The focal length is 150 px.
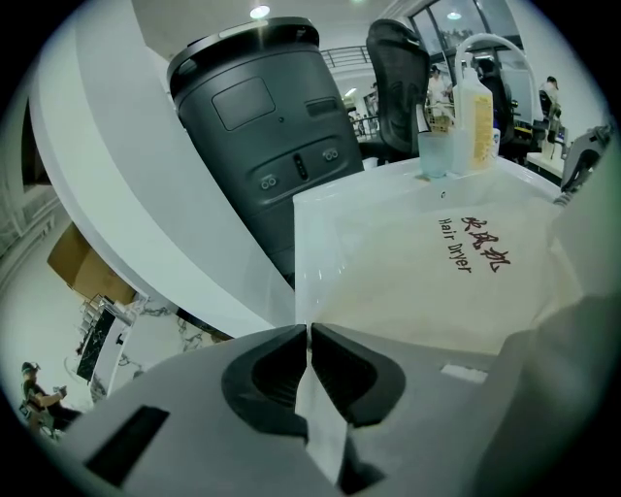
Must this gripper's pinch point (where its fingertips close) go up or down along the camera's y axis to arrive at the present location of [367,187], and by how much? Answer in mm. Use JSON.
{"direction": "up", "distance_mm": 194}

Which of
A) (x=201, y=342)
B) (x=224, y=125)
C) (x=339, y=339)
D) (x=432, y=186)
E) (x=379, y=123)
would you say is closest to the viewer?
(x=339, y=339)

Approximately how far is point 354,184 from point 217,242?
1.144 ft

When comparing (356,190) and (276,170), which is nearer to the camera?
(356,190)

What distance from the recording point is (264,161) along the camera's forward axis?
1.302 ft

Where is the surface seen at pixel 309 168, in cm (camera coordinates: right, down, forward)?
(-0.4, -27.1, 44.9)

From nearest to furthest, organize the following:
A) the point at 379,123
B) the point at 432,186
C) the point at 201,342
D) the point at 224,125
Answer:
the point at 432,186
the point at 224,125
the point at 201,342
the point at 379,123

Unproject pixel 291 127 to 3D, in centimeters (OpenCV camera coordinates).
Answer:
(-5.5, -36.7, 36.3)

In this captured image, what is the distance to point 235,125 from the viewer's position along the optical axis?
0.313 metres

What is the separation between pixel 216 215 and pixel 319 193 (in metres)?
0.262

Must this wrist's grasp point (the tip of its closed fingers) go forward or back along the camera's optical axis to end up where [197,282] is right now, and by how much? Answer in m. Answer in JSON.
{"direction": "forward", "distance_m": 0.149}

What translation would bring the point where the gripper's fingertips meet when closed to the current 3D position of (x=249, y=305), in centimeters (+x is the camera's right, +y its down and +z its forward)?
(-16.3, 9.0, 23.9)

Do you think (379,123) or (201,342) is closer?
(201,342)

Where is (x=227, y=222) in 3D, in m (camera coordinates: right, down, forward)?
(-0.225, -0.074, 0.366)

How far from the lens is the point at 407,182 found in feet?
0.926

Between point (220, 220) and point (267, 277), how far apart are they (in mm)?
245

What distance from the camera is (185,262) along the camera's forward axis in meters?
0.221

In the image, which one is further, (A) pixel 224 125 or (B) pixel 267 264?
(B) pixel 267 264

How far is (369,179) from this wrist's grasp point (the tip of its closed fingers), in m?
0.338

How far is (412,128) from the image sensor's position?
0.551m

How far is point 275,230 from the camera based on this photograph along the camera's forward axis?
1.756 feet

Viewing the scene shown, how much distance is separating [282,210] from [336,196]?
241mm

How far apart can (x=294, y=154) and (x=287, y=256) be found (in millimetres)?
388

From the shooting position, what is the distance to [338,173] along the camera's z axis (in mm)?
490

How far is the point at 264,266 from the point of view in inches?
19.65

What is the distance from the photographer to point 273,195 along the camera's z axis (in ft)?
1.520

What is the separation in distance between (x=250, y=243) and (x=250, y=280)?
12.8 centimetres
